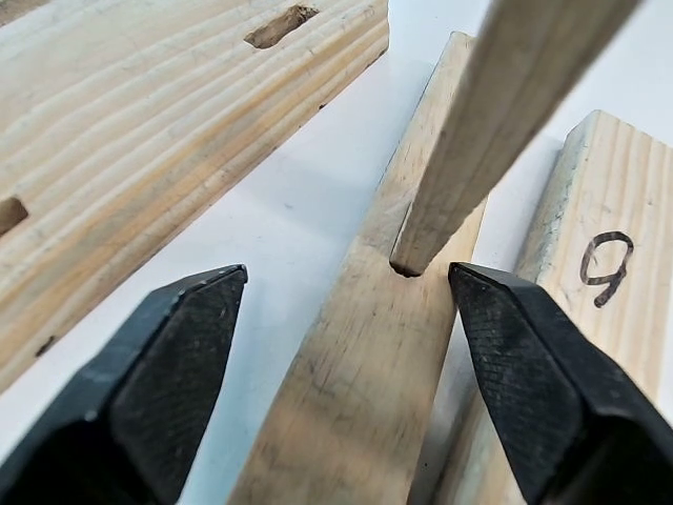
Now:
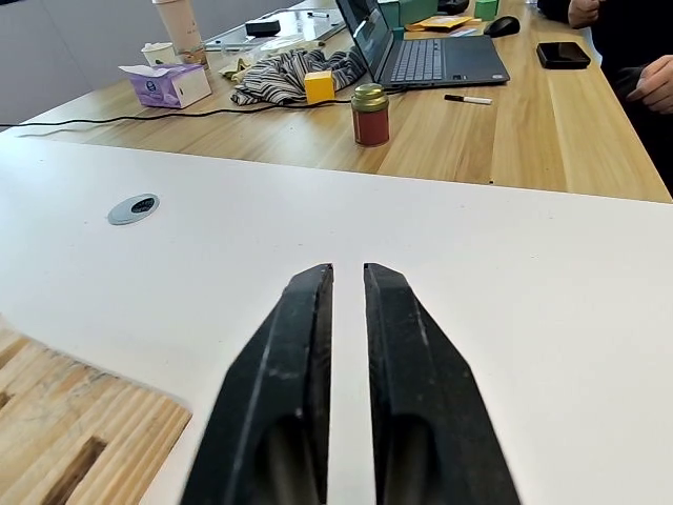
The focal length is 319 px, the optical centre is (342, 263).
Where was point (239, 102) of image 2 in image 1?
out of view
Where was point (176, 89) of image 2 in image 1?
out of view
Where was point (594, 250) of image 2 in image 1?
out of view
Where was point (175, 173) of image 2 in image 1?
out of view
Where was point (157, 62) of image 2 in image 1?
out of view
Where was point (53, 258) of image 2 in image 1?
out of view
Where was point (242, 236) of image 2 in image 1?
out of view
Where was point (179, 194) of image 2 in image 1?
out of view
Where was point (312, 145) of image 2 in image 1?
out of view
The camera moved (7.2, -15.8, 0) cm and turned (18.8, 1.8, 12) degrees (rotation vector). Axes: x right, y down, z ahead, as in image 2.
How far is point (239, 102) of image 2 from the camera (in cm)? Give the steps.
In image 1: out of view, so can't triangulate
Depth by eye ≈ 65.0 cm
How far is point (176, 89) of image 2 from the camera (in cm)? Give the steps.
In image 1: out of view, so can't triangulate
Depth by eye ≈ 63.9 cm
